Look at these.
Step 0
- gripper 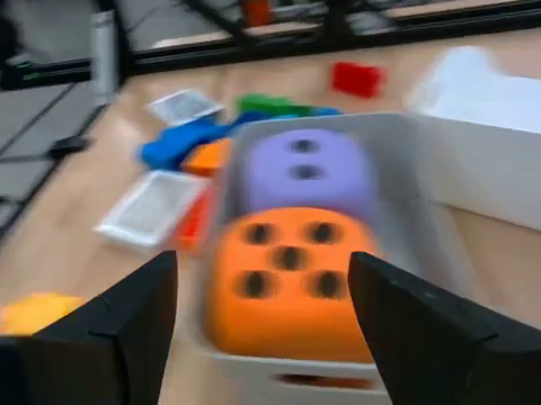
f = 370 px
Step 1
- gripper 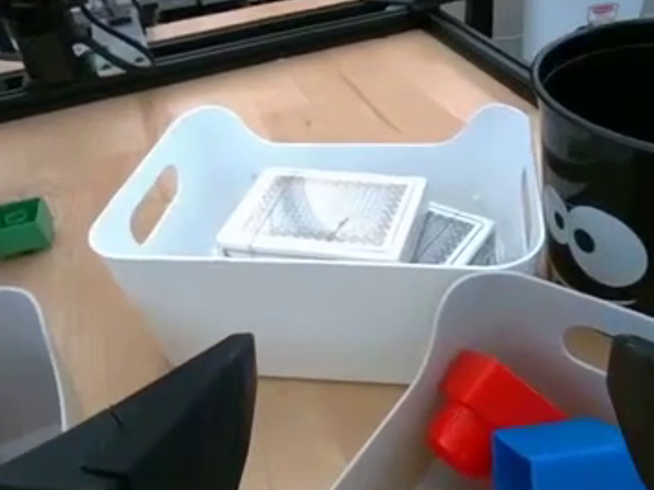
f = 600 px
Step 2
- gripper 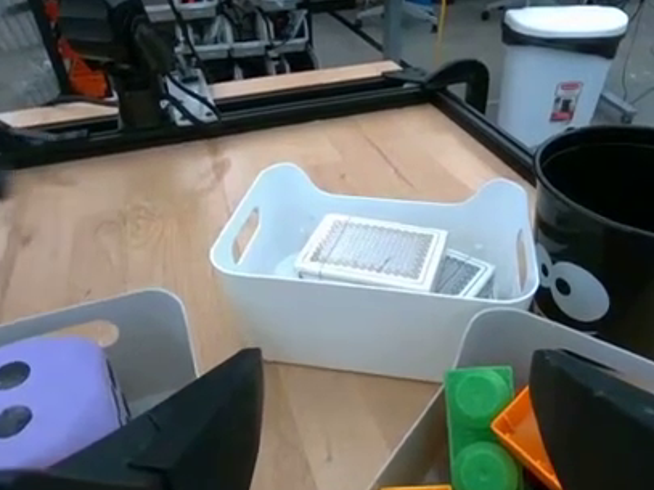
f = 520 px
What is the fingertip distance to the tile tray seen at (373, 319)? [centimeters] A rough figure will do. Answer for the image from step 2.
19
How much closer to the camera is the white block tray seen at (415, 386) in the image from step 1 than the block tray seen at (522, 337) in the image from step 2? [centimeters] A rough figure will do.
6
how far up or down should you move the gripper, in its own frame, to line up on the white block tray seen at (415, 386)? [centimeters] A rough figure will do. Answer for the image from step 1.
down by 6
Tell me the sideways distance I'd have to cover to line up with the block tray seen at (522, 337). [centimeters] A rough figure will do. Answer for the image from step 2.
right by 8
